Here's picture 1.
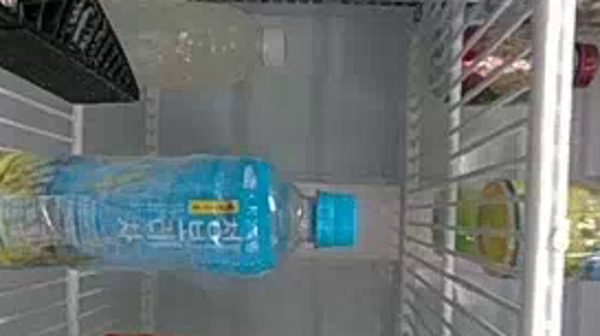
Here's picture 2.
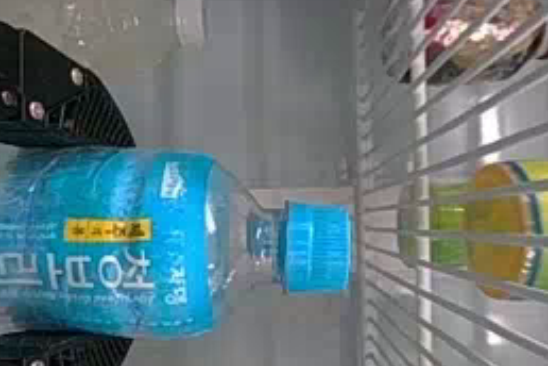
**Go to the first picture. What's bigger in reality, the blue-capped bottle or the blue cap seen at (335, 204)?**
the blue-capped bottle

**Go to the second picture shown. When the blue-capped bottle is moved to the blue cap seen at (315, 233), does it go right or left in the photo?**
right

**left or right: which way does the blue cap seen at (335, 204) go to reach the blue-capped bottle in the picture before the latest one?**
left

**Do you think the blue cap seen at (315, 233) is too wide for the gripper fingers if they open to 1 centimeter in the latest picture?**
yes

